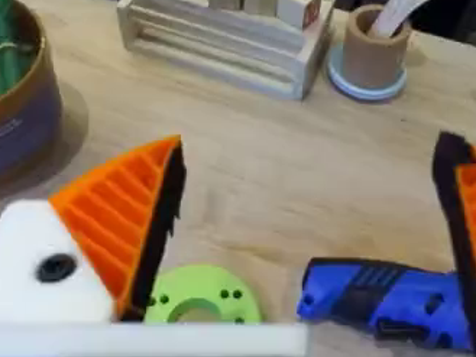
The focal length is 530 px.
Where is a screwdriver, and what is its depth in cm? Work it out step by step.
Pixel: (385, 299)
Edge pixels: (383, 339), (395, 263)
Span in pixels = √((395 - 383)² + (339 - 263)²) = 77 px
Real span ≈ 5.0 cm
Depth = focal length × real span / span in pixels = 530 × 5.0 / 77 = 34.4 cm
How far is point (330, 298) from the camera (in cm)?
35.3
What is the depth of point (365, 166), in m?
0.462
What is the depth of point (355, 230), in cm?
42.1
